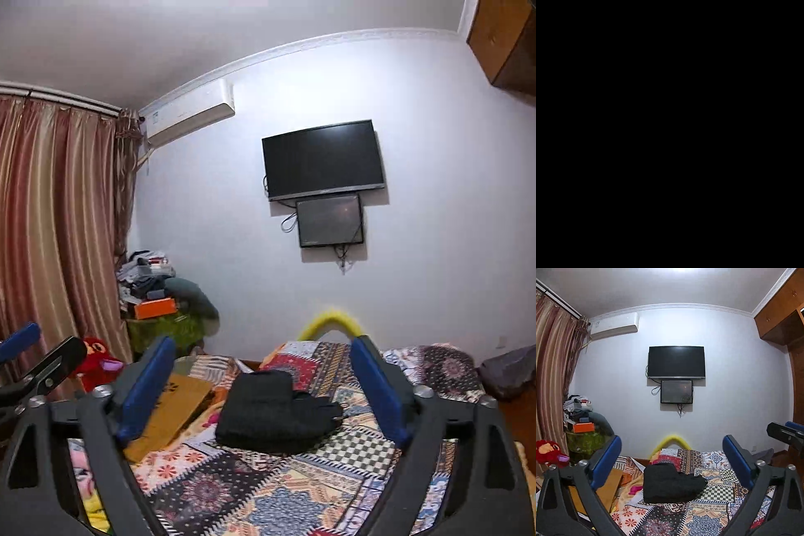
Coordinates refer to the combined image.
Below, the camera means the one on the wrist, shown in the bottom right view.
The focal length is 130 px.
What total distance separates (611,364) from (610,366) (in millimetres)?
30

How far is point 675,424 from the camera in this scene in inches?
63.75

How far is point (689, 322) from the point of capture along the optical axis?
1572 mm

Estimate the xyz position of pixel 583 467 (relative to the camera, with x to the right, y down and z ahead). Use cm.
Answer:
(-6.0, 4.5, 6.3)

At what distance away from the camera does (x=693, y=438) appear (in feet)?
5.29

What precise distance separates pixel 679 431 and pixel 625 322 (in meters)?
1.73

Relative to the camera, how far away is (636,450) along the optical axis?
65.11 inches

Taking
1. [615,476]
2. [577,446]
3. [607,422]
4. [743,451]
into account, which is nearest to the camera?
[743,451]

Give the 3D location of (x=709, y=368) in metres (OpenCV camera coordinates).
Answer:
(0.526, -0.447, 1.575)

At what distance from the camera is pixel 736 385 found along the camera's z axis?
156.0 centimetres

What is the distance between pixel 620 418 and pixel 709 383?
129.2cm

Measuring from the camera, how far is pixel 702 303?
1.52 m

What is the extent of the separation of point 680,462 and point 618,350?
167.1cm

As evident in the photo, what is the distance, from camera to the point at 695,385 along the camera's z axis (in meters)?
1.59

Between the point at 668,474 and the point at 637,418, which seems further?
the point at 637,418

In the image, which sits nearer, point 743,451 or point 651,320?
point 743,451

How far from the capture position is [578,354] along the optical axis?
158.9 cm
